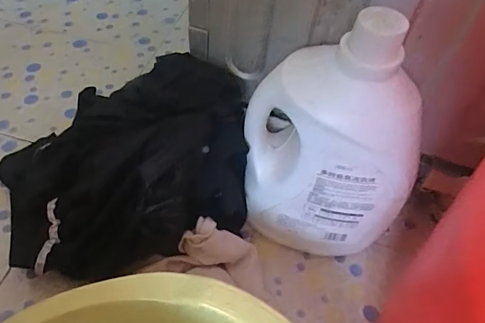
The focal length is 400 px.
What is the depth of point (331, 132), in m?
0.430
